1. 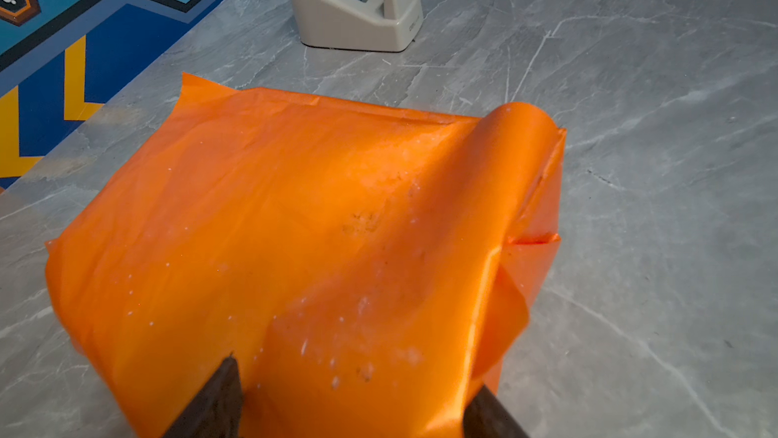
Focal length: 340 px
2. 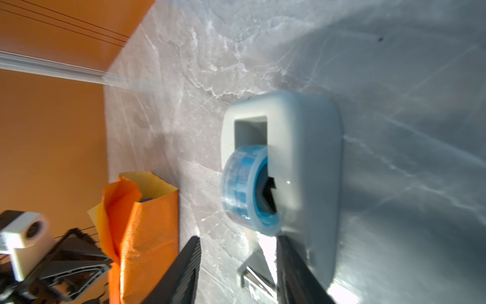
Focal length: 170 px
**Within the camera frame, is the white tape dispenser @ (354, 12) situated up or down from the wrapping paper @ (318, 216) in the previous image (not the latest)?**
up

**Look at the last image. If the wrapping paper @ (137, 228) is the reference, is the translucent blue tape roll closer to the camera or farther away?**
closer

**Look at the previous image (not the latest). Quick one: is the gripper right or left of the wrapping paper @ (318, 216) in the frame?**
right

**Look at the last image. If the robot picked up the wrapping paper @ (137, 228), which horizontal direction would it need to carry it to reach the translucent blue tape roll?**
right

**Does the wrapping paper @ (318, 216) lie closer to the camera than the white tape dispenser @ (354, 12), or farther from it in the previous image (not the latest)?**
closer

